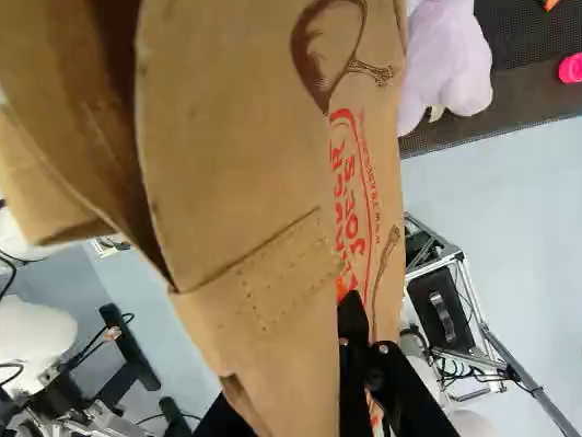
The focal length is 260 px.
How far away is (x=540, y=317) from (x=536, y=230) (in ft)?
1.680

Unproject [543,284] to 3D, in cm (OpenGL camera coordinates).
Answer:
(130.3, -33.6, -116.9)

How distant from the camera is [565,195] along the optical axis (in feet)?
3.494

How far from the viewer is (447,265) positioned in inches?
26.68

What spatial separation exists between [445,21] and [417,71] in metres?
0.068

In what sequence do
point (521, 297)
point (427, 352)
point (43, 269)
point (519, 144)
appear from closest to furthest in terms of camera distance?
point (427, 352)
point (519, 144)
point (521, 297)
point (43, 269)

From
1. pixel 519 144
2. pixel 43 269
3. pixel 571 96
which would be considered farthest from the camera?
pixel 43 269

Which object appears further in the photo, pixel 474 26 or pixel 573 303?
pixel 573 303

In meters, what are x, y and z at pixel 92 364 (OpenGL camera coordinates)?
(-1.150, -0.852, -1.601)

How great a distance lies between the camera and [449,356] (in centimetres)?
71.9

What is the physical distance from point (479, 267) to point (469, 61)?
3.847ft

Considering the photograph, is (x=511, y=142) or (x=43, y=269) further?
(x=43, y=269)

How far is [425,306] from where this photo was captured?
0.717 metres

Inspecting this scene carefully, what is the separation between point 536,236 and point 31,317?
5.659 ft

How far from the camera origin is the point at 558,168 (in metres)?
1.044

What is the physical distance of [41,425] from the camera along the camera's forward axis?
45.8 cm

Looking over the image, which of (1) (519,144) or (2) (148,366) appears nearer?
(1) (519,144)

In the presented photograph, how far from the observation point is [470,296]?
69.2cm

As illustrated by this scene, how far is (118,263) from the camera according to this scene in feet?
4.638

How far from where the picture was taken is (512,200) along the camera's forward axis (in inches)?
43.43

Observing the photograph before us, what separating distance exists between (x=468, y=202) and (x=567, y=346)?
1.092 meters

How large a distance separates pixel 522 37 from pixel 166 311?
66.96 inches

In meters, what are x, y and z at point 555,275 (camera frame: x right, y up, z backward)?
(1.352, -0.288, -1.151)
